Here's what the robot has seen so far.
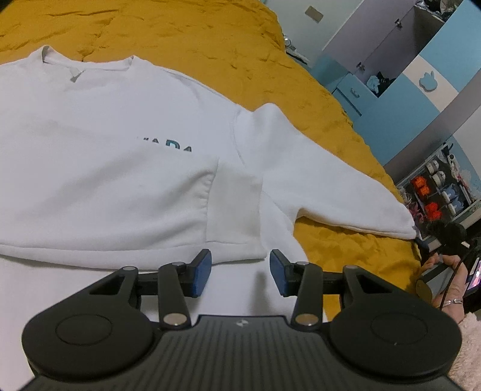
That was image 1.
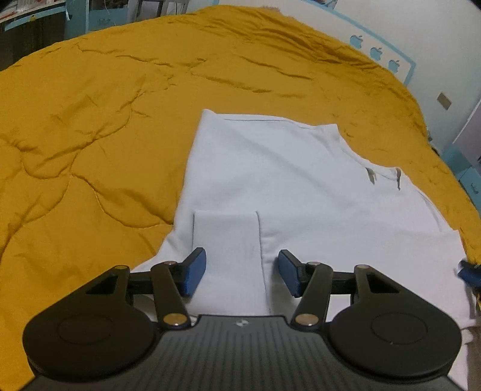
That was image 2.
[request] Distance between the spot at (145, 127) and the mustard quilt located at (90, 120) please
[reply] 68 mm
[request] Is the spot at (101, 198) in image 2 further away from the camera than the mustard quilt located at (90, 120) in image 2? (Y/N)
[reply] N
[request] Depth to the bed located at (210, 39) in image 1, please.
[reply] 532 mm
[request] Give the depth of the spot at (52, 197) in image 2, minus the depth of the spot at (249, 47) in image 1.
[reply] -499 mm
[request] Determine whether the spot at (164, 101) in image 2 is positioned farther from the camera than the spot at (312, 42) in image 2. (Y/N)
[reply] N
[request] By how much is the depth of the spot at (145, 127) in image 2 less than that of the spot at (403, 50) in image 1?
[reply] 1006 mm
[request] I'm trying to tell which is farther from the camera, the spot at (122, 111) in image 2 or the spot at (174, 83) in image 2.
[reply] the spot at (174, 83) in image 2
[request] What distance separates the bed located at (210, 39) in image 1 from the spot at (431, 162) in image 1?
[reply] 1692 mm
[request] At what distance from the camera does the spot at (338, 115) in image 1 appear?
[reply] 575 mm
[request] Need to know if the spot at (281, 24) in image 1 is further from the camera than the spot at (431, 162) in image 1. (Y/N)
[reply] Y
